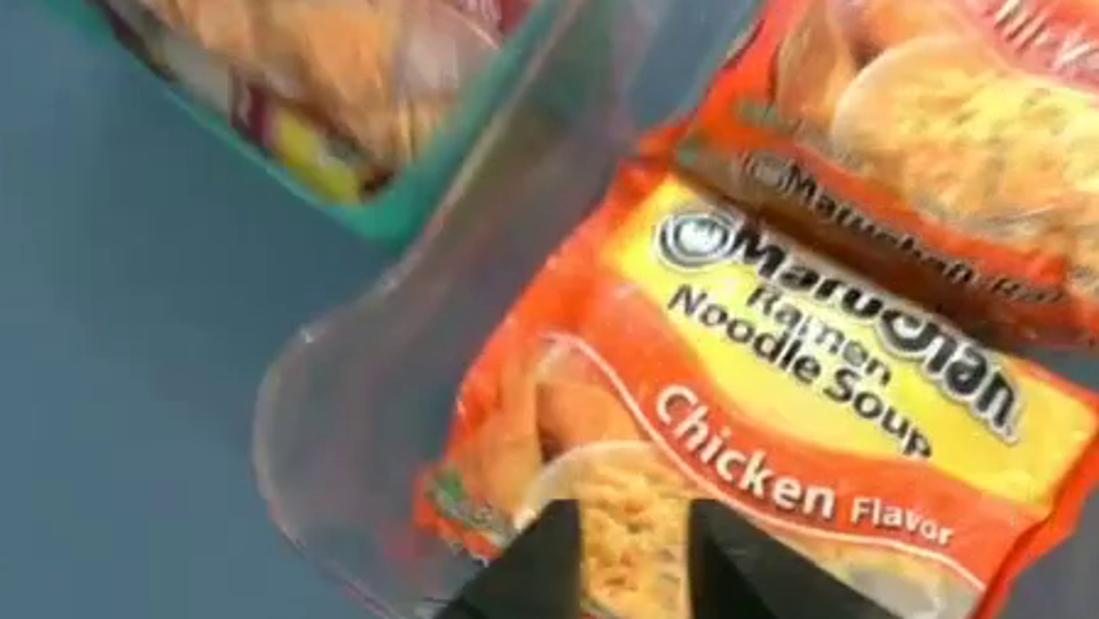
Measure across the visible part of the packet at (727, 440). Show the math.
Physical span ≈ 13.3 cm
Endpoints: (517, 304), (996, 615)
Apparent span = √((996 − 517)² + (615 − 304)²) = 571 px
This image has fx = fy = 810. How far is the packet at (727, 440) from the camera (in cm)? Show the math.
Distance = focal length × physical span / apparent span = 810 × 13.3 / 571 = 18.9 cm
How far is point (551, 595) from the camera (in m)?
0.077
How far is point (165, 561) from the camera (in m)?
0.272
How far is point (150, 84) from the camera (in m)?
0.305
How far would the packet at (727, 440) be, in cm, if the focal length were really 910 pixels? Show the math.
Distance = focal length × physical span / apparent span = 910 × 13.3 / 571 = 21.2 cm
